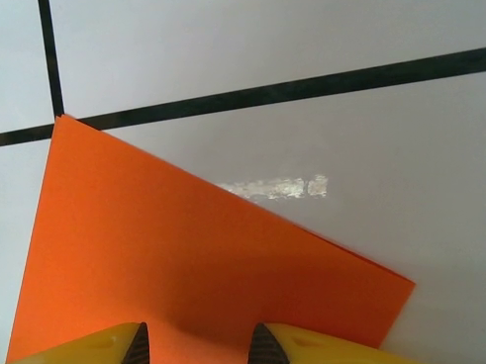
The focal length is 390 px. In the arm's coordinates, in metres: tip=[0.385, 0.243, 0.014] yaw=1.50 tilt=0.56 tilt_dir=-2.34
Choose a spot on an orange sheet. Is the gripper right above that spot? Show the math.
Orange sheet: pixel (139, 241)
Spot straight below the gripper: (212, 334)
Offset right in the picture ~ -0.021 m
Offset up in the picture ~ 0.022 m
Picture right, in the arm's axes = (cos(yaw), sin(yaw)) = (cos(1.50), sin(1.50)) = (0.071, 0.997)
Picture up, in the arm's axes = (-sin(yaw), cos(yaw)) = (-0.997, 0.071)
Move = offset right * picture right + offset up * picture up = -0.021 * (0.071, 0.997) + 0.022 * (-0.997, 0.071) = (-0.023, -0.019) m
Target = tip + move = (0.385, 0.243) + (-0.023, -0.019) = (0.362, 0.224) m
Length of the move = sqrt((-0.023)**2 + (-0.019)**2) = 0.030 m
Lined up (within 0.02 m)? 0.030 >= 0.02, so no
